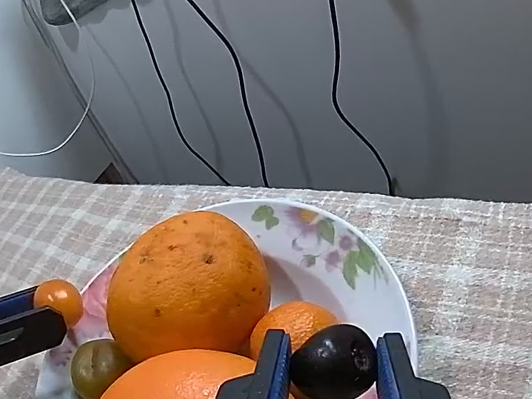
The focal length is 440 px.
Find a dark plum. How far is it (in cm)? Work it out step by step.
Pixel: (332, 363)
Endpoints: (298, 390), (371, 341)
Apparent size = sqrt((371 - 298)^2 + (390 - 341)^2) = 88 px
Real size ≈ 2.4 cm
Distance from the camera = focal length * real size / apparent size = 440 * 2.4 / 88 = 12.0 cm
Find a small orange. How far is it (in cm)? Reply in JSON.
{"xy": [295, 319], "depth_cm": 15.7}
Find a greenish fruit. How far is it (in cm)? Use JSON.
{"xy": [96, 367], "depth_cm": 16.5}
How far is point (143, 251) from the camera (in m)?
0.169
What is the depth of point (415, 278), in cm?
20.6
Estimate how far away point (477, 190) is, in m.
0.441
